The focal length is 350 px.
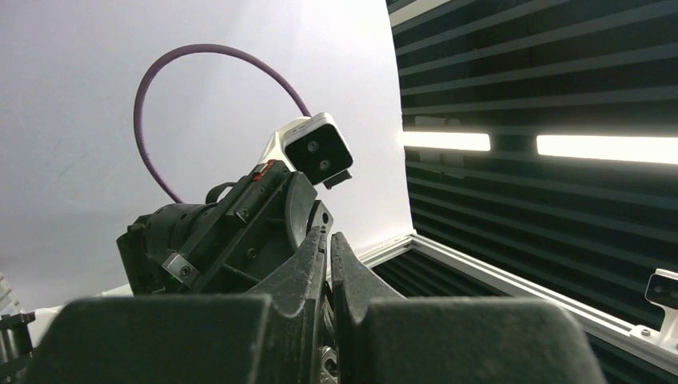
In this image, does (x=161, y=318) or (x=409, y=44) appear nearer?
(x=161, y=318)

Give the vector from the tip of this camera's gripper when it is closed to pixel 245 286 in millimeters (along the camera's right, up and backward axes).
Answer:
(-44, -31, -36)

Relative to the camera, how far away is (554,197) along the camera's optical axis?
78.89 inches

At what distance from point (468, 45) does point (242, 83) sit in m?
1.83

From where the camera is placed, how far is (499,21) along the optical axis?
6.074 ft

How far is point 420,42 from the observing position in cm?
242.0

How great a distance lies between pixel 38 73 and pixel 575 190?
227.3 cm

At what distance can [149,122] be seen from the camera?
2.303ft

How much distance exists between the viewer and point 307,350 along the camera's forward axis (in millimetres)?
62

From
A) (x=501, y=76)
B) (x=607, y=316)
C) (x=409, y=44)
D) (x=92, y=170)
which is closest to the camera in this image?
(x=607, y=316)

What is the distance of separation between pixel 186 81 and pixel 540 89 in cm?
181.6

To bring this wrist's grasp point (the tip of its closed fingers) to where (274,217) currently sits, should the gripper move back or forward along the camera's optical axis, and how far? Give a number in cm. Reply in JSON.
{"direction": "forward", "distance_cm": 6.4}

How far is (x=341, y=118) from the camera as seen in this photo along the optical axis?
0.83 m

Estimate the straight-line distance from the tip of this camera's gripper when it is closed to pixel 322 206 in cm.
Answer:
9.0

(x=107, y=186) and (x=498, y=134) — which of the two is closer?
(x=107, y=186)

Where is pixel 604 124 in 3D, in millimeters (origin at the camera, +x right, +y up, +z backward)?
(1280, 334, -1611)

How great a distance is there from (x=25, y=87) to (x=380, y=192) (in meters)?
0.78

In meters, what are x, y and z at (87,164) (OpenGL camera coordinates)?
(-0.484, 0.061, -0.675)

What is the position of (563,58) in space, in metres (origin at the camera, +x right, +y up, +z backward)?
(1.121, 0.667, -1.661)

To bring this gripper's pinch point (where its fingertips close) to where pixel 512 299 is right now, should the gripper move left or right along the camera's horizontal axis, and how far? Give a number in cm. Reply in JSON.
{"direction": "right", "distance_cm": 2.0}

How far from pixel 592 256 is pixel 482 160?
851 millimetres

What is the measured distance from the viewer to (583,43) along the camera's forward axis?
5.143 ft

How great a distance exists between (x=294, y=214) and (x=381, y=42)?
729 millimetres

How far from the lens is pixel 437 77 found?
7.937 ft

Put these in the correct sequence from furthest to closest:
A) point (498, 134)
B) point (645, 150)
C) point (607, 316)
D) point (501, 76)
point (498, 134) → point (501, 76) → point (645, 150) → point (607, 316)

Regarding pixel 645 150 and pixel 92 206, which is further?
pixel 645 150

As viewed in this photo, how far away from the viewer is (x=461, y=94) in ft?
7.50
